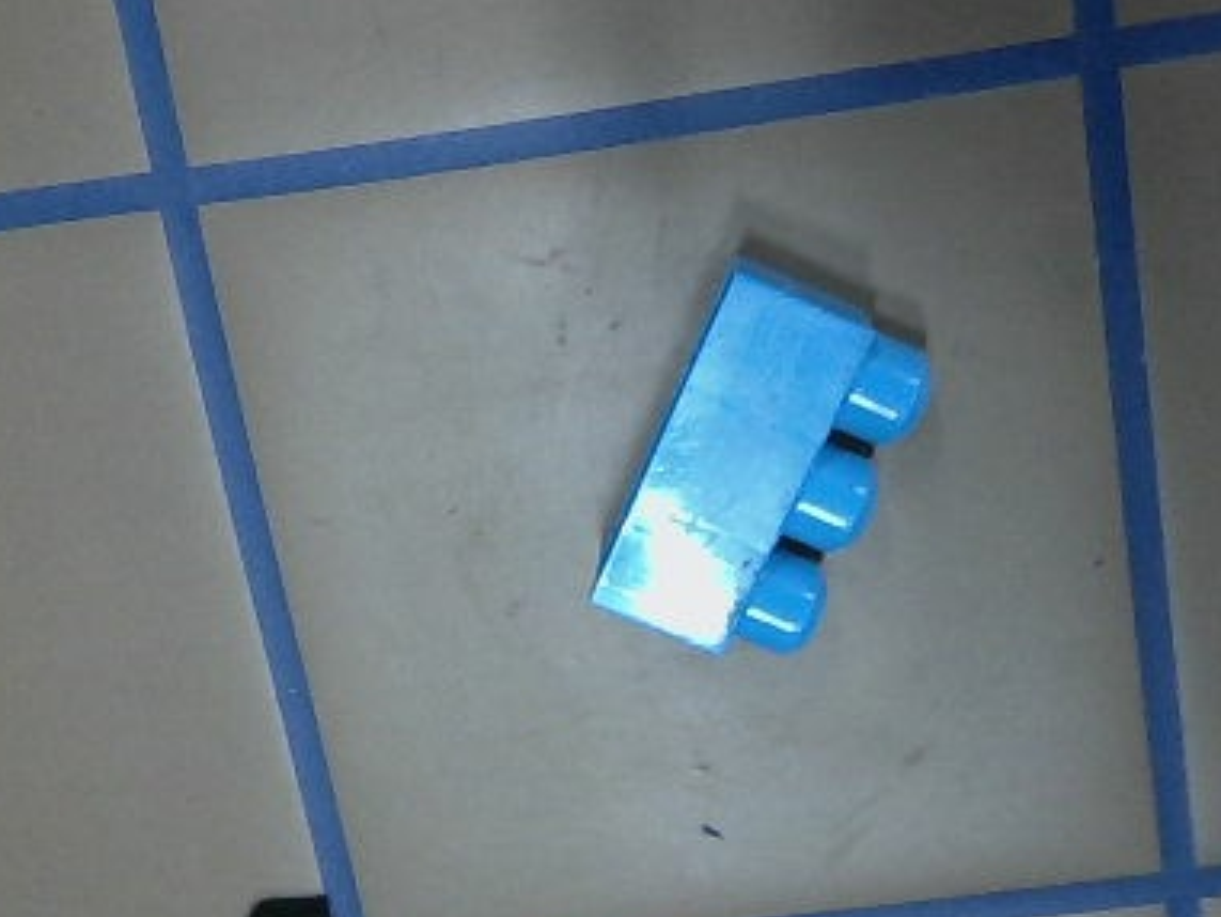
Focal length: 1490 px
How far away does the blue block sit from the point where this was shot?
36.2 cm.

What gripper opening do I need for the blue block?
5.7 cm.

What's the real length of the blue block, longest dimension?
9.4 cm.

